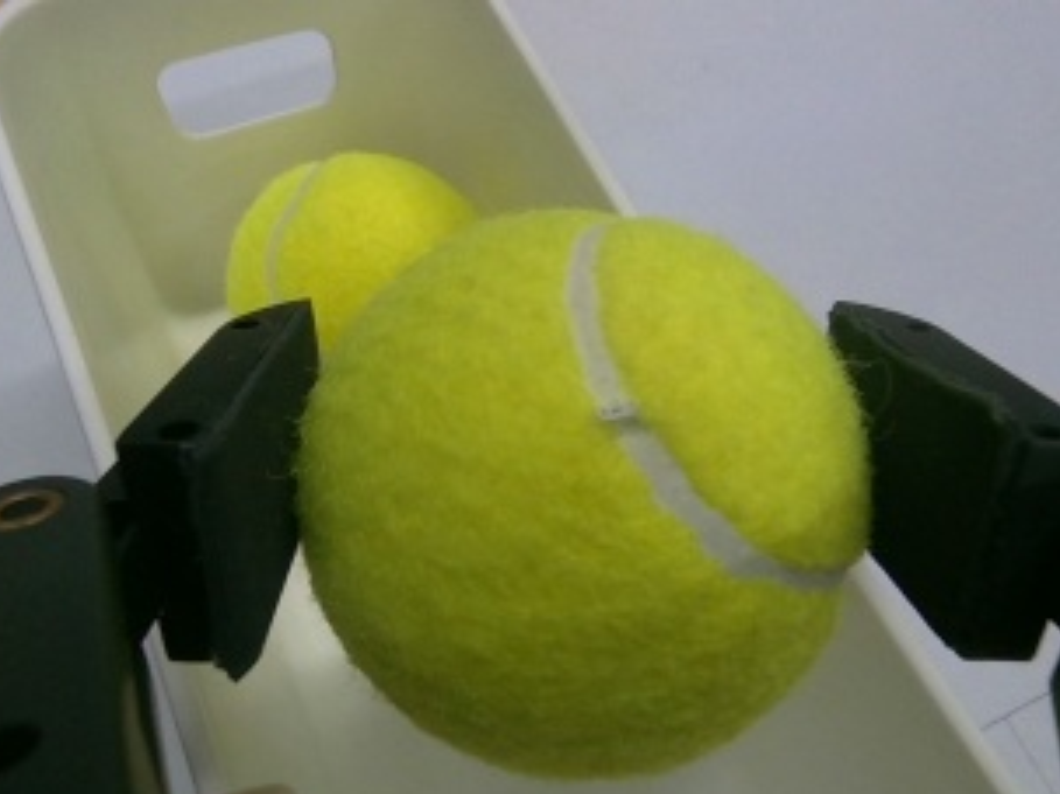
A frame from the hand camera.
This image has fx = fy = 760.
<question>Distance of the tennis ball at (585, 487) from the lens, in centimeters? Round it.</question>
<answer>It's roughly 7 cm from the lens.</answer>
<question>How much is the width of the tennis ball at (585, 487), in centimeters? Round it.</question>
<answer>roughly 6 cm</answer>
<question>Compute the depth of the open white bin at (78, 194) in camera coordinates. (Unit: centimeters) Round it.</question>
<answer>Somewhere near 16 cm.</answer>
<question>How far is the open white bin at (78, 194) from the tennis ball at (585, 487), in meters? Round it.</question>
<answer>Looks like 0.15 m.</answer>
